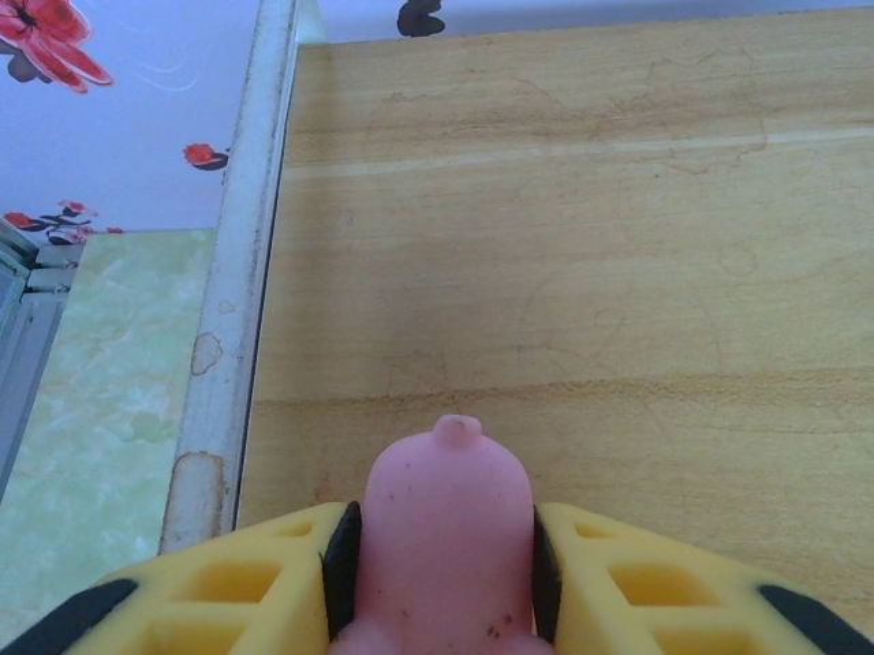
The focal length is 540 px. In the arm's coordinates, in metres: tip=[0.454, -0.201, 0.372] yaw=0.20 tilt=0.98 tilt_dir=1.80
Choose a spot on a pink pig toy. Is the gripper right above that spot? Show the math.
Pink pig toy: at (448, 519)
Going straight down, the gripper lands at: (443, 494)
Gap right in the image ≈ 0.001 m
Gap up in the image ≈ -0.006 m
Image right, in the arm's axes = (cos(yaw), sin(yaw)) = (cos(0.20), sin(0.20)) = (0.980, 0.199)
Image up, in the arm's axes = (-sin(yaw), cos(yaw)) = (-0.199, 0.980)
Move = gap right × image right + gap up × image up = 0.001 × (0.980, 0.199) + (-0.006) × (-0.199, 0.980) = (0.002, -0.006) m
Target = tip + move = (0.454, -0.201) + (0.002, -0.006) = (0.456, -0.207) m
Length of the move = √(0.002² + (-0.006)²) = 0.006 m
Lined up (within 0.02 m)? 0.006 < 0.02, so yes
